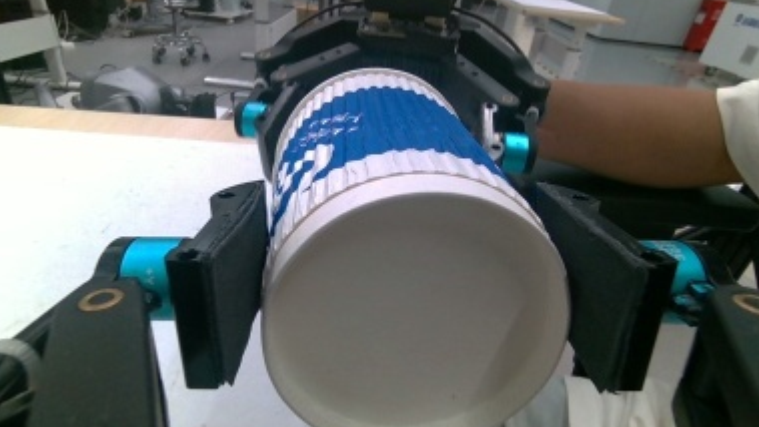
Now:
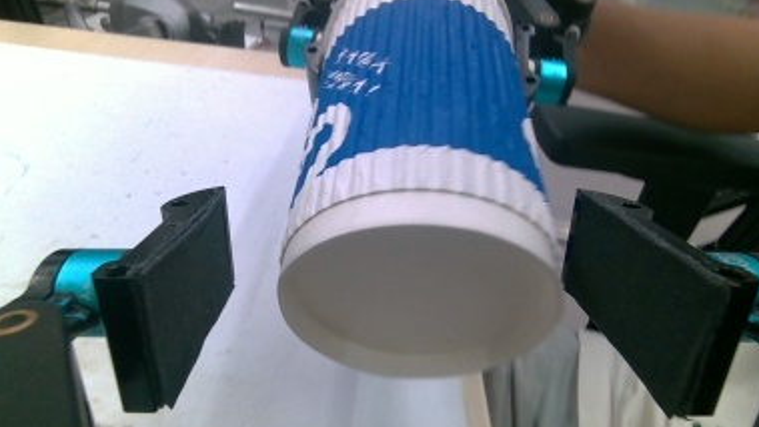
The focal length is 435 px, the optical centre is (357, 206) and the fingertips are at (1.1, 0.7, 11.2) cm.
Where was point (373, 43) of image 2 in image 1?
[344, 109]
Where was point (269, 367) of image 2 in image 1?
out of view
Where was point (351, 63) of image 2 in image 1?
[326, 123]
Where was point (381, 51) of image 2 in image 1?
[354, 111]
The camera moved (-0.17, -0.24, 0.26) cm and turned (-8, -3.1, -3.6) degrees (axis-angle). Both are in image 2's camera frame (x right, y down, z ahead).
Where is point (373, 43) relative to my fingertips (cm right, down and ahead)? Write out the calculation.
Same point in image 1: (344, 109)
Lens distortion: small
Without the rotation = (344, 109) rotated by (8, 3.1, 3.6) degrees = (376, 43)
Parallax in x = 376 − 373 = 3 px, too small to triangulate
Estimated depth ≈ 13.1 cm
Right of the camera = (x − centre x) × depth / focal length = (373 − 357) × 13.1 / 435 = 0.5 cm
Down from the camera = (y − centre y) × depth / focal length = (43 − 206) × 13.1 / 435 = -4.9 cm
Offset = (right, down, depth) − fingertips = (0.5, -4.9, 13.1) − (1.1, 0.7, 11.2) = (-0.6, -5.6, 1.9) cm
Between the fingers? no
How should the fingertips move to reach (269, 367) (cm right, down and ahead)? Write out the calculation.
Same point in image 1: out of view, so can't triangulate
Estimated depth ≈ 21.9 cm
Right of the camera = (x − centre x) × depth / focal length = (269 − 357) × 21.9 / 435 = -4.4 cm
Down from the camera = (y − centre y) × depth / focal length = (367 − 206) × 21.9 / 435 = 8.1 cm
Offset = (right, down, depth) − fingertips = (-4.4, 8.1, 21.9) − (1.1, 0.7, 11.2) = (-5.5, 7.4, 10.7) cm
Between the fingers? no
